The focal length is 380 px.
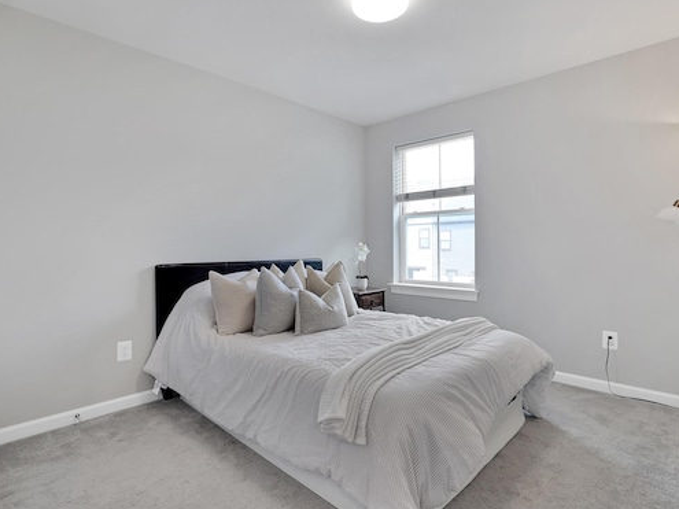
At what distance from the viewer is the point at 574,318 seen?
324 centimetres

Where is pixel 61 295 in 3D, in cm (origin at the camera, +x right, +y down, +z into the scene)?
(-180, 26, 237)

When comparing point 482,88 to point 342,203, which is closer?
point 482,88

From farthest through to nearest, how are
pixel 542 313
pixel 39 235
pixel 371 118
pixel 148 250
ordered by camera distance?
1. pixel 371 118
2. pixel 542 313
3. pixel 148 250
4. pixel 39 235

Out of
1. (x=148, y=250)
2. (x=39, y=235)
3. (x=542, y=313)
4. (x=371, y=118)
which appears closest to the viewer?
(x=39, y=235)

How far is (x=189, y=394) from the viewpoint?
2.41m

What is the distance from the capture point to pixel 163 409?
8.75 feet

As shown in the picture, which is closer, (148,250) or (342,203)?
(148,250)

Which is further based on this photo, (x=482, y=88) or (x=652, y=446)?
(x=482, y=88)

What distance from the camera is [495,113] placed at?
359 centimetres

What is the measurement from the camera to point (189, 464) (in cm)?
201

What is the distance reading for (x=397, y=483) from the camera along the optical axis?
1369 mm

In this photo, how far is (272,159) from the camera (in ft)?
11.8

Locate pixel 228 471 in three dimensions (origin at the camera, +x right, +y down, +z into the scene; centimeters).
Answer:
(-58, 112, 196)

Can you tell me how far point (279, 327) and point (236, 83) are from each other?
2.23 meters

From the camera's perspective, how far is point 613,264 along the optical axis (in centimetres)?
306

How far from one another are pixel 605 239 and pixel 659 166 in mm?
612

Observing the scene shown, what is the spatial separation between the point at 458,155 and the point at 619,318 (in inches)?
77.6

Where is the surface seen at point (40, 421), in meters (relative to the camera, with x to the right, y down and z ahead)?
(-1.85, 1.03, 2.28)

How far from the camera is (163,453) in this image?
83.1 inches

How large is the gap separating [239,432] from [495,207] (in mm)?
2913

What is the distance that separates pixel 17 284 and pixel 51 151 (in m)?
0.85

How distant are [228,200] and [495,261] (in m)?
2.52
